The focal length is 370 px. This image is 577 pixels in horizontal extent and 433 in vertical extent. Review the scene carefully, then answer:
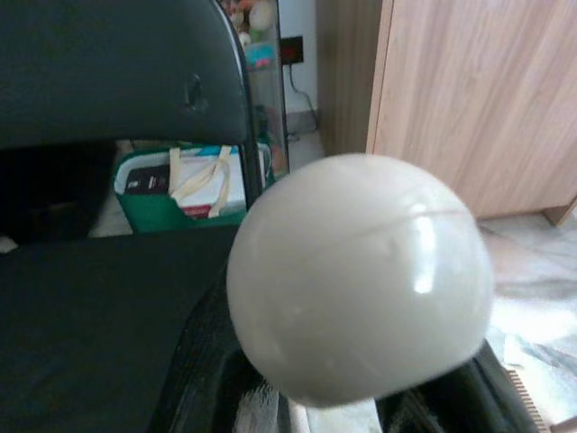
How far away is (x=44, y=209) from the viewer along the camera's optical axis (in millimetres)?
872

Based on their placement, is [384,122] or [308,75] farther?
[308,75]

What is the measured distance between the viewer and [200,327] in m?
0.066

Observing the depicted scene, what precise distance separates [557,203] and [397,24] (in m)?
0.702

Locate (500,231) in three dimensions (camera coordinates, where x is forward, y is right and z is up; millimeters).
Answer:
(1004, 575, -32)

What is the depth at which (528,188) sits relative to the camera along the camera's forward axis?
2.875ft

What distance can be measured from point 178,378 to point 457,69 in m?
0.685

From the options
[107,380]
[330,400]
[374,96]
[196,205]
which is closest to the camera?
[330,400]

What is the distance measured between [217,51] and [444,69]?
430 mm

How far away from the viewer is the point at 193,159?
896 millimetres

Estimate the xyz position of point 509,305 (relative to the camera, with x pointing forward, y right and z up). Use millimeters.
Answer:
(867, 517, -204)

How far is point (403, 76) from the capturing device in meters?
0.604

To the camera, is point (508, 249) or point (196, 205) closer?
point (196, 205)

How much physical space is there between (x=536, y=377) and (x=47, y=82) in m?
0.973

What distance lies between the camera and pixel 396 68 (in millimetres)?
591

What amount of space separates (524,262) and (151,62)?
3.214 feet

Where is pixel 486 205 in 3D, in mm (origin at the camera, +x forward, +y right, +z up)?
(902, 480, 36)

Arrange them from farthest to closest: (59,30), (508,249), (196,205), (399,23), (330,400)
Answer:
(508,249) > (196,205) > (399,23) > (59,30) > (330,400)

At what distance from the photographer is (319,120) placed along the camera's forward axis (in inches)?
48.73

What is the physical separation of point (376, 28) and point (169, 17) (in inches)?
13.59

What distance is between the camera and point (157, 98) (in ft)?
1.179

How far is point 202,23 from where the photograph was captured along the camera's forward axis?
0.333 m

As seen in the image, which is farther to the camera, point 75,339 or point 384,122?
point 384,122
